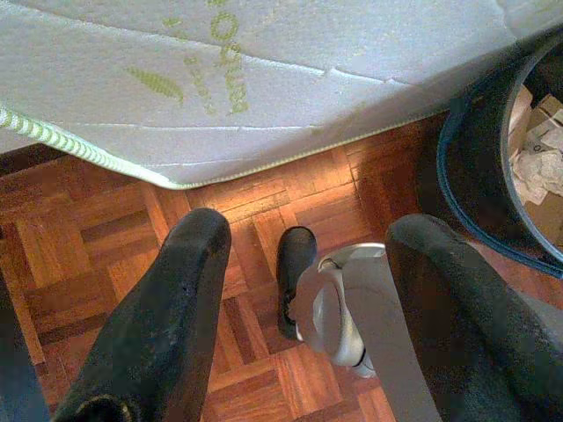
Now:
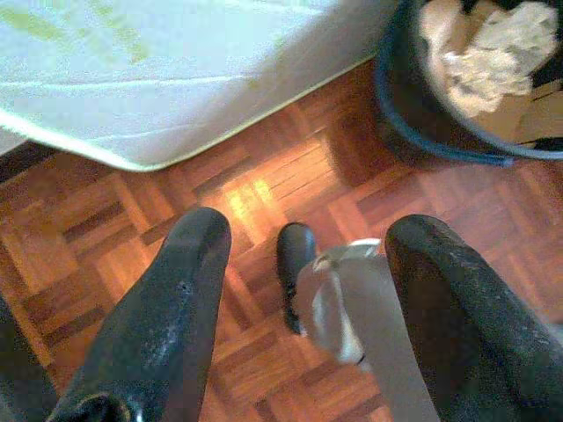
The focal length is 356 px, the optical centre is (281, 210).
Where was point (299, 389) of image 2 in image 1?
out of view
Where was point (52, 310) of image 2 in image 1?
[55, 307]
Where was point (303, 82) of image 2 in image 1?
[357, 131]
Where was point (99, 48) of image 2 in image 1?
[208, 104]
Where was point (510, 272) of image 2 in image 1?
hidden
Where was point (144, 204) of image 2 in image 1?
[170, 217]
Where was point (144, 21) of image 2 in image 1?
[260, 86]
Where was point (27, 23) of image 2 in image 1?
[158, 84]
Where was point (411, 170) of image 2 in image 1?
hidden
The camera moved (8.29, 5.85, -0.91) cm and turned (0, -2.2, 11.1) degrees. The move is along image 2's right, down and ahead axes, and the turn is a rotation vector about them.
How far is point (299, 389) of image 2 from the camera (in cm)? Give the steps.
Same point in image 1: out of view, so can't triangulate
Depth ≈ 63.4 cm
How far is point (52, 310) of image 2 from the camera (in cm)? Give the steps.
Same point in image 1: (55, 307)
Lens distortion: small
Without the rotation = (55, 307) rotated by (0, 2.2, -11.1) degrees = (96, 344)
Parallax in x = 96 − 52 = 44 px
Pixels from centre = 96 − 281 = -185 px
Depth = (focal length × move right − pixels from centre × move ahead) / parallax = (356 × 8.29 − (-185) × (-0.91)) / 44 = (2951.24 − 168.35) / 44 = 2782.89 / 44 = 63.2 cm
